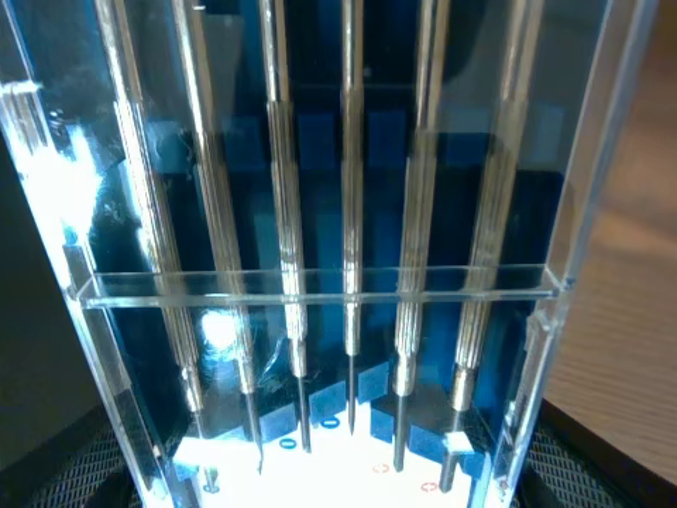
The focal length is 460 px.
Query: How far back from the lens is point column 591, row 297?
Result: 19.1 centimetres
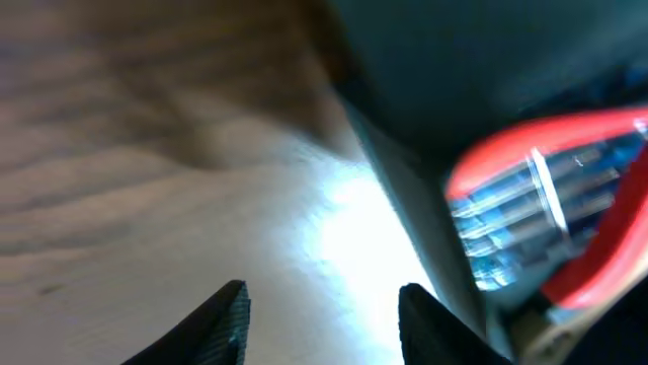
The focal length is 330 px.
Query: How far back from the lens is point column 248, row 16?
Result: 10.7 centimetres
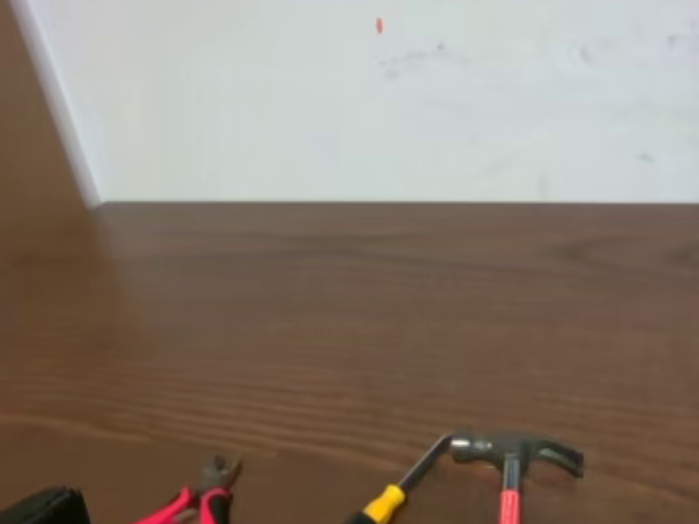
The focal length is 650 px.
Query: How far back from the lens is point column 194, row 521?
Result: 32.4 centimetres
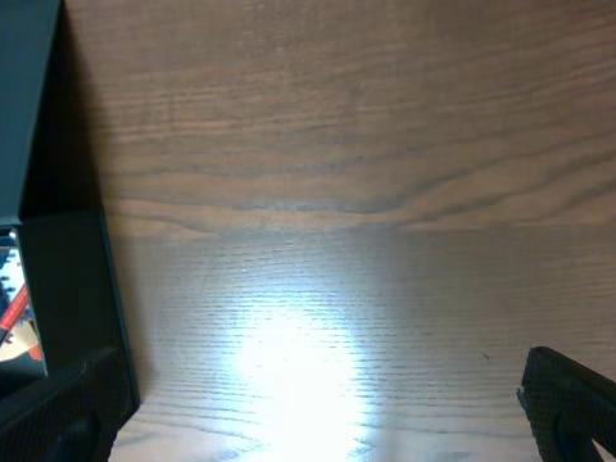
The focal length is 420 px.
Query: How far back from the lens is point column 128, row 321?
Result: 35.9 centimetres
